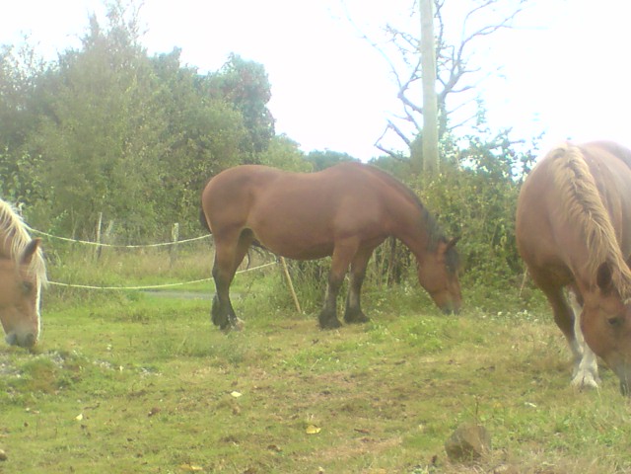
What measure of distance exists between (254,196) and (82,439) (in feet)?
17.3

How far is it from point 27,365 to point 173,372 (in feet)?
3.92

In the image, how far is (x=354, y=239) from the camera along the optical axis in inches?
352

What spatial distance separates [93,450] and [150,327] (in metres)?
5.11

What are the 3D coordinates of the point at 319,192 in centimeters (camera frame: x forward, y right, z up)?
(921, 6, 56)

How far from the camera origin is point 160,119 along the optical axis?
931 inches

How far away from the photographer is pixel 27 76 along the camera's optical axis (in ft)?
85.6

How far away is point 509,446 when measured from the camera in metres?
3.41

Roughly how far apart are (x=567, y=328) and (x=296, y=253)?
14.2ft

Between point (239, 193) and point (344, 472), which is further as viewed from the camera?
point (239, 193)

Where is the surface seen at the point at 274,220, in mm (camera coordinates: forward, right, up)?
(9188, -509, 203)

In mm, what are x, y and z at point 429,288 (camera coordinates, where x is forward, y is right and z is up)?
(9039, 1395, -634)

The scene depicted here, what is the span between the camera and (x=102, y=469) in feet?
12.8

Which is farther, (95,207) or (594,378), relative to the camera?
(95,207)

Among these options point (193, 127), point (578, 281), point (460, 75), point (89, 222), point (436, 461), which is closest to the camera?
point (436, 461)

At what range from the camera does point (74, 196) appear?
1622cm

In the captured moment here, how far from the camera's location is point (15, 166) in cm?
2344

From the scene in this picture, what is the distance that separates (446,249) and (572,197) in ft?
13.1

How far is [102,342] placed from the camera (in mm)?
8055

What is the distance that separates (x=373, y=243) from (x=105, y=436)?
526 cm

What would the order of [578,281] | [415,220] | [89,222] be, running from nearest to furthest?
[578,281]
[415,220]
[89,222]

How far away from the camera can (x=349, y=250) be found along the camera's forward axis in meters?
8.97

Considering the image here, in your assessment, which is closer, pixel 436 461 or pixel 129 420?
pixel 436 461
